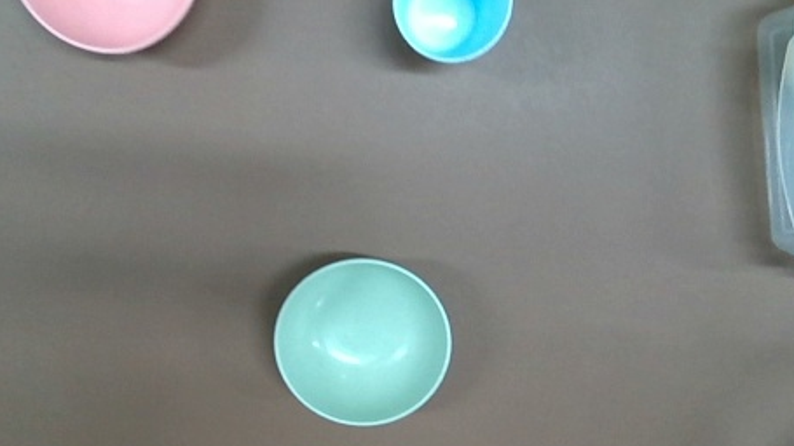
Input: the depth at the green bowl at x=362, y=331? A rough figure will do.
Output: 561 millimetres.
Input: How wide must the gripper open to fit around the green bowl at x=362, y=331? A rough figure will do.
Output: 135 millimetres.
